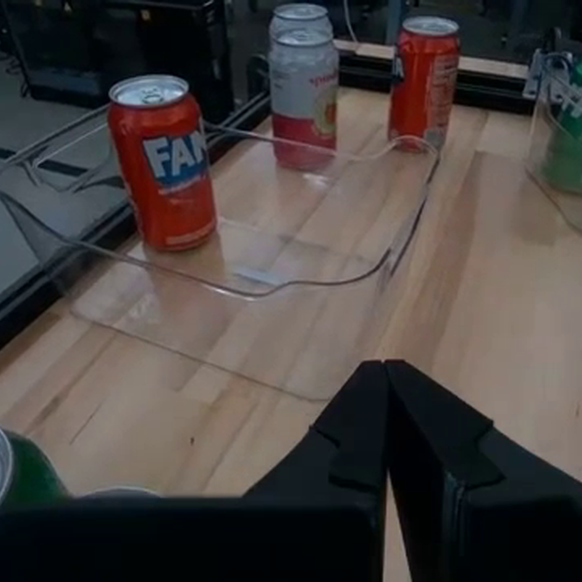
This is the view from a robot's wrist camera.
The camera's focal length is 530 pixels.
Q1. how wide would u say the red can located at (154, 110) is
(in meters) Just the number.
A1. 0.060

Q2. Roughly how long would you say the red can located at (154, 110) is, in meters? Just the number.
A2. 0.129

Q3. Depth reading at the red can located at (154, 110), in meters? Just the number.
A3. 0.348

